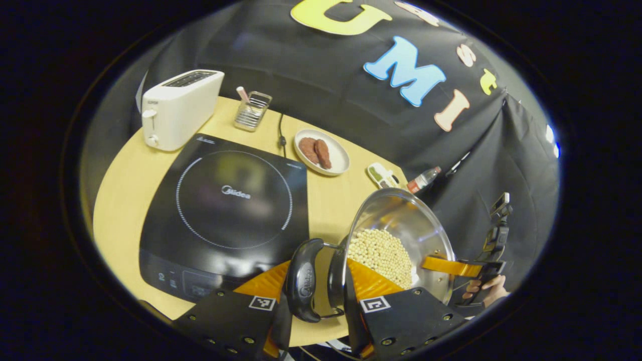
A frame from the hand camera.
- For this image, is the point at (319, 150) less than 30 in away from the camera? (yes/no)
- yes
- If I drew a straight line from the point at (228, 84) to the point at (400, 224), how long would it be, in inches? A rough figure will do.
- Just about 30 in.
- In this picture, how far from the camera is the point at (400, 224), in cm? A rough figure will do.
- Depth: 26 cm.
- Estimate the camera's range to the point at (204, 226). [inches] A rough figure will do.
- I'd say 7 in.
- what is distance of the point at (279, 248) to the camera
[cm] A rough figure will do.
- Maybe 23 cm.
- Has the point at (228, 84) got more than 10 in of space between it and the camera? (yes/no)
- yes
